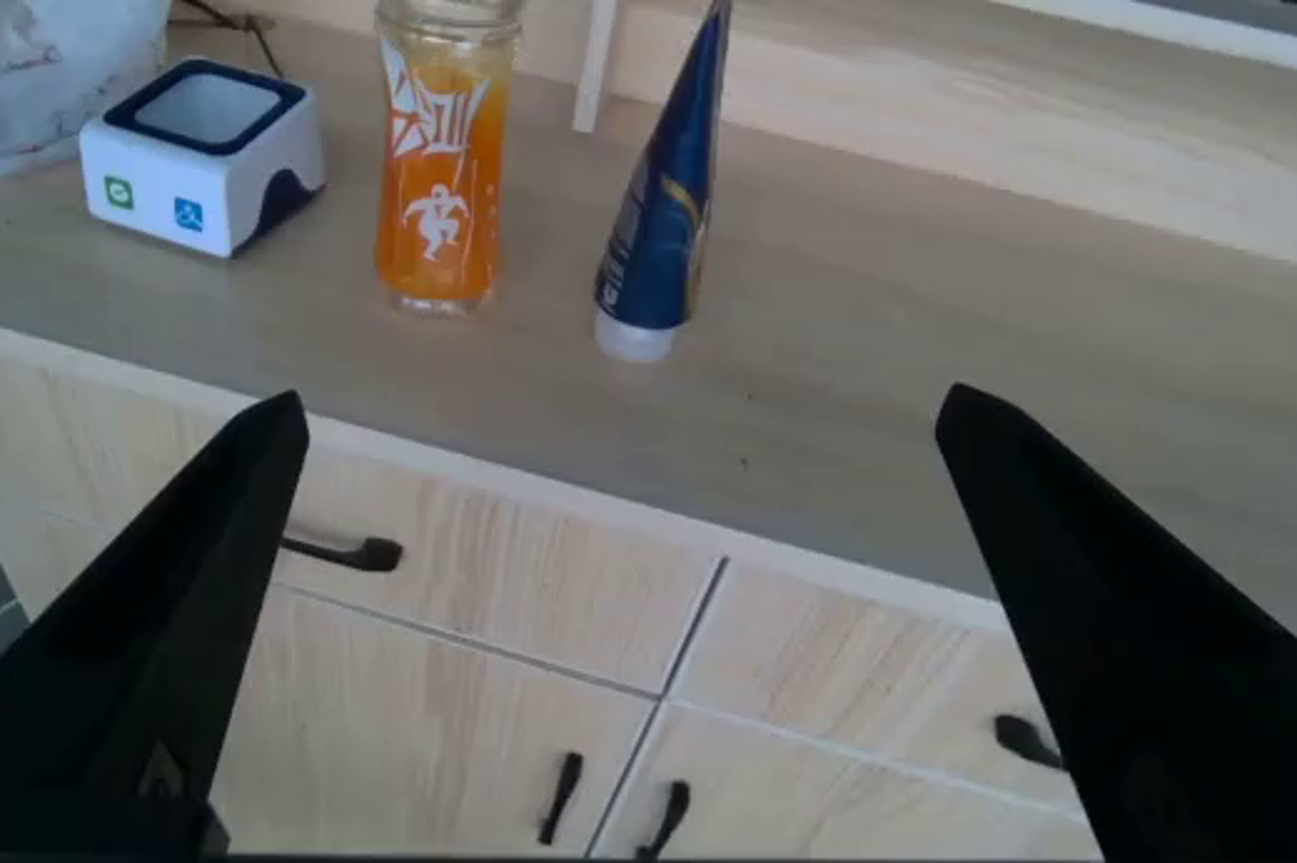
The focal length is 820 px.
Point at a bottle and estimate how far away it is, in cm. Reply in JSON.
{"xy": [447, 38], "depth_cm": 35.1}
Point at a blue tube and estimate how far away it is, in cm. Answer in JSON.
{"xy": [647, 288], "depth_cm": 41.7}
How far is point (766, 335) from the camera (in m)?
0.51
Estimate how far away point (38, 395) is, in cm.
43.3
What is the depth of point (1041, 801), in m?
0.52
